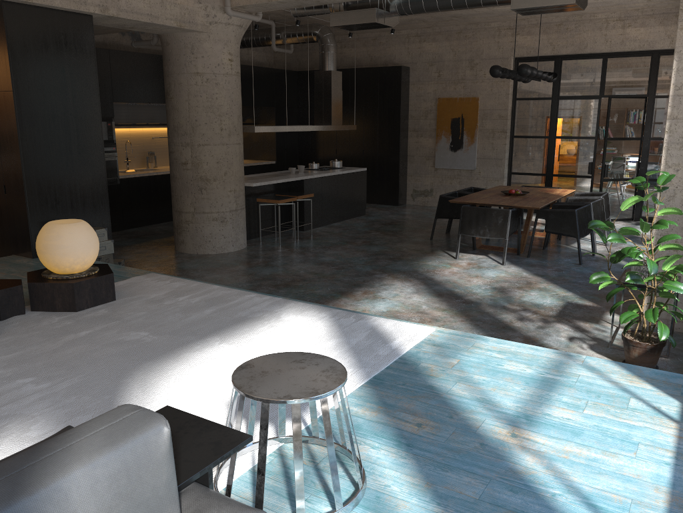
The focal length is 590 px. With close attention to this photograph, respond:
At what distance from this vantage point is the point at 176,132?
826 cm

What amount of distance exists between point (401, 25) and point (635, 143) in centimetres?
517

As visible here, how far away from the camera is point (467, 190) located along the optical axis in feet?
33.8

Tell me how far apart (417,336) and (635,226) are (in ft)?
27.8

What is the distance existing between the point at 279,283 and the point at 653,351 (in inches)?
159

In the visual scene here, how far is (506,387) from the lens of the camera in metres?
3.28

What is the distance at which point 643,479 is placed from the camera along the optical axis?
8.00 feet

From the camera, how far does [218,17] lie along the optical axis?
780 cm

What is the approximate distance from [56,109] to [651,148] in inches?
395

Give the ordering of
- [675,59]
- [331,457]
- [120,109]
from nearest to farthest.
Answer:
[331,457], [675,59], [120,109]

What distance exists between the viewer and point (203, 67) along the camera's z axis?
26.2 feet

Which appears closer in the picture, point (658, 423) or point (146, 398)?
point (658, 423)

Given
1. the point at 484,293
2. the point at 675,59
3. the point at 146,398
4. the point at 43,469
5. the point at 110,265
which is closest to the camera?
the point at 43,469

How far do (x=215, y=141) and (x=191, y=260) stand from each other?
1.69 metres

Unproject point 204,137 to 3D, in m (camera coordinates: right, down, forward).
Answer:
(-1.90, -1.65, 8.19)

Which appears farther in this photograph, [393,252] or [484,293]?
[393,252]

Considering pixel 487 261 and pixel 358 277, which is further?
pixel 487 261

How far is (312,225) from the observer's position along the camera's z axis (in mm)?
10504

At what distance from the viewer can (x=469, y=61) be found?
12269 millimetres

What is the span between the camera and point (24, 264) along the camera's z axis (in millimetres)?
6059

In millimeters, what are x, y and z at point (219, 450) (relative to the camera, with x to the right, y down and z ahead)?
(-400, 634, 1934)

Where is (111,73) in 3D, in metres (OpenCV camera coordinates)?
(-3.81, -3.02, 9.81)

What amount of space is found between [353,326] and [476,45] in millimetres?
9645
